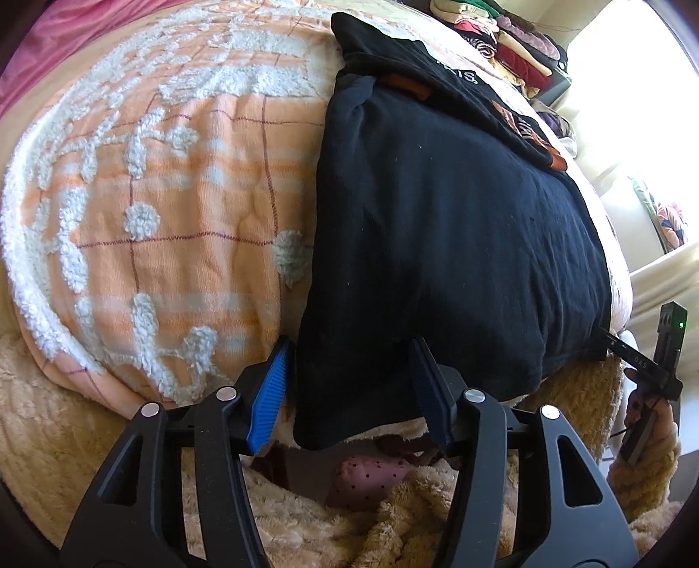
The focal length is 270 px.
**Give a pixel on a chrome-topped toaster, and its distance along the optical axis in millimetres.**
Can't see any chrome-topped toaster.

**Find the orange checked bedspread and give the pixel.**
x=174, y=209

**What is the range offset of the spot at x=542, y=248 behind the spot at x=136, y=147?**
89 millimeters.

